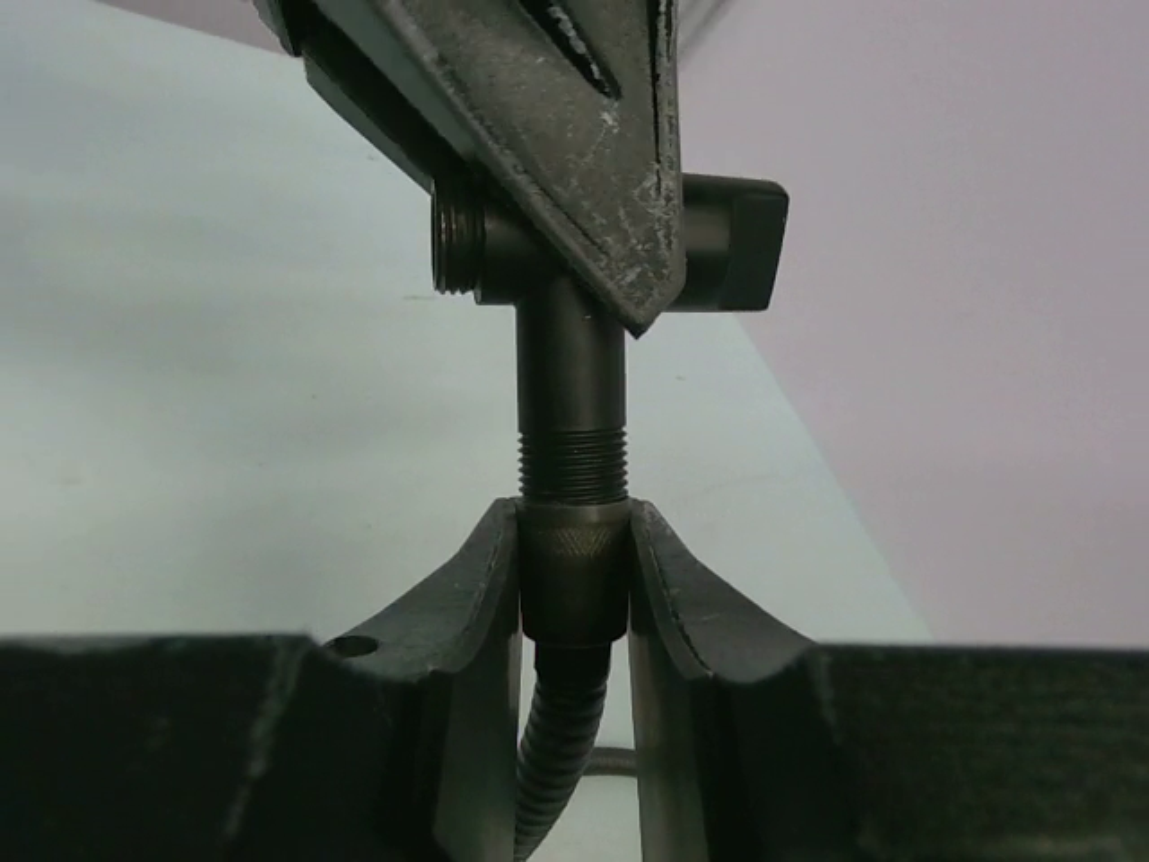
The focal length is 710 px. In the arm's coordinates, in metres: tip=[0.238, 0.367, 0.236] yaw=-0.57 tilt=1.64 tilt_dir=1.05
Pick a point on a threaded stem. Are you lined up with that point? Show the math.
Threaded stem: pixel (575, 457)
Going straight down, the gripper lands at: (282, 791)
Offset right in the image ≈ -0.017 m (measured parallel to the ground, though from here the point appears right of the landing spot)
Offset up in the image ≈ -0.011 m (measured parallel to the ground, though from here the point appears above the landing spot)
Image right, in the arm's axes = (cos(yaw), sin(yaw)) = (cos(-0.57), sin(-0.57)) = (0.842, -0.540)
Image up, in the arm's axes = (-sin(yaw), cos(yaw)) = (0.540, 0.842)
Move = offset right * image right + offset up * image up = -0.017 * (0.842, -0.540) + (-0.011) * (0.540, 0.842) = (-0.020, 0.000) m
Target = tip + move = (0.238, 0.367) + (-0.020, 0.000) = (0.218, 0.367) m
Distance to move = sqrt((-0.020)^2 + 0.000^2) = 0.02000 m
Lined up (within 0.02 m)? 0.02000 >= 0.02, so no
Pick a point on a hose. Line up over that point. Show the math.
Hose: pixel (548, 746)
Going straight down, the gripper lands at: (282, 791)
Offset right in the image ≈ 0.002 m
Offset up in the image ≈ -0.044 m (measured parallel to the ground, though from here the point appears above the landing spot)
Image right, in the arm's axes = (cos(yaw), sin(yaw)) = (cos(-0.57), sin(-0.57)) = (0.842, -0.540)
Image up, in the arm's axes = (-sin(yaw), cos(yaw)) = (0.540, 0.842)
Move = offset right * image right + offset up * image up = 0.002 * (0.842, -0.540) + (-0.044) * (0.540, 0.842) = (-0.022, -0.038) m
Target = tip + move = (0.238, 0.367) + (-0.022, -0.038) = (0.216, 0.329) m
Distance to move = sqrt((-0.022)^2 + (-0.038)^2) = 0.044 m
Lined up to begin with (within 0.02 m)? 0.044 >= 0.02, so no
